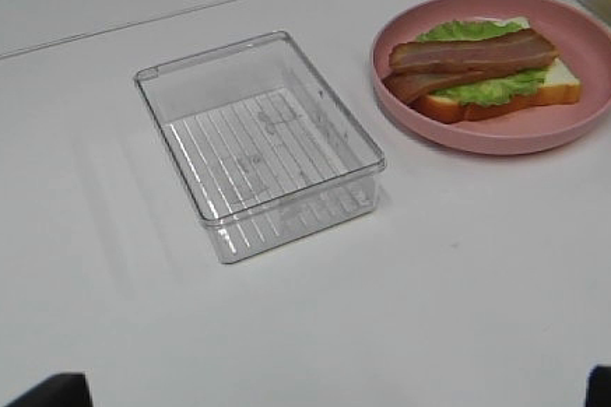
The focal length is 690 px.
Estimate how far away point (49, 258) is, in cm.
48.9
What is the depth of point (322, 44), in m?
0.657
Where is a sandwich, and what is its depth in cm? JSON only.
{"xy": [469, 70], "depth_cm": 56.1}
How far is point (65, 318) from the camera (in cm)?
45.3
